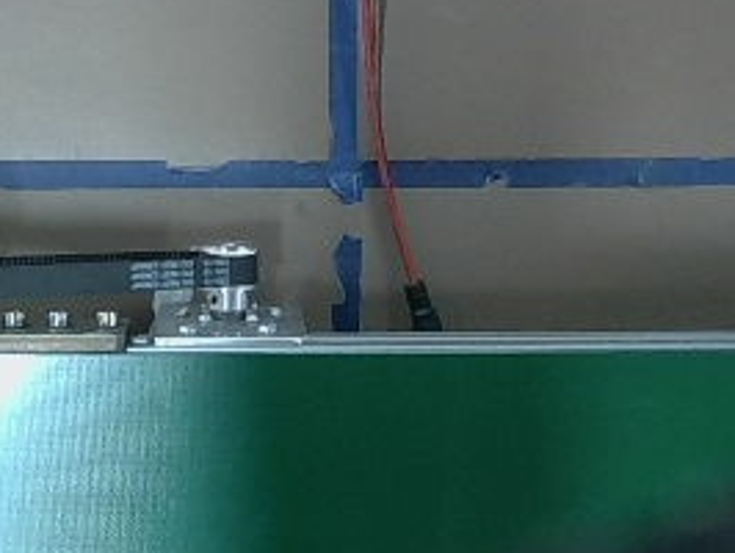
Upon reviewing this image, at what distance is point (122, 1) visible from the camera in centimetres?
43.4

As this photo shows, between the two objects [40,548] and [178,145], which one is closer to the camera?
[40,548]

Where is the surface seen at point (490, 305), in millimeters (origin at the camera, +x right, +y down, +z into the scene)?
(43, 10, 465)

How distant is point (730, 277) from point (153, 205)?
0.206 metres

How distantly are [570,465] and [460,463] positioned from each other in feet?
0.110

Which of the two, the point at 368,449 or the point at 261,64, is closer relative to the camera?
the point at 368,449

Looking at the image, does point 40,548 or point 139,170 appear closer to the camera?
point 40,548

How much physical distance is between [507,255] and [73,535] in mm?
181

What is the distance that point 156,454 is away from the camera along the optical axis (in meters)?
0.386

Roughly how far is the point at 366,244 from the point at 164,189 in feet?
0.242

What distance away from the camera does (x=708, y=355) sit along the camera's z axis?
1.310ft

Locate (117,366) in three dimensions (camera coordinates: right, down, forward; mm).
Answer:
(-75, 27, 381)

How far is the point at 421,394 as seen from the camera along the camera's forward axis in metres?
0.392

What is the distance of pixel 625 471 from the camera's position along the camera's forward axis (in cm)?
40.2

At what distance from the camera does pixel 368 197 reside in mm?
453

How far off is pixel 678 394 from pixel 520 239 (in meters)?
0.088

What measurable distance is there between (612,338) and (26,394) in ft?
0.589

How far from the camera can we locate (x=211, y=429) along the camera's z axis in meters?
0.387

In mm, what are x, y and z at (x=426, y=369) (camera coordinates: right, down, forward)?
(18, 28, 391)

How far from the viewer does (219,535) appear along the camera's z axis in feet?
1.286

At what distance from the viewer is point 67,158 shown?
0.440 meters
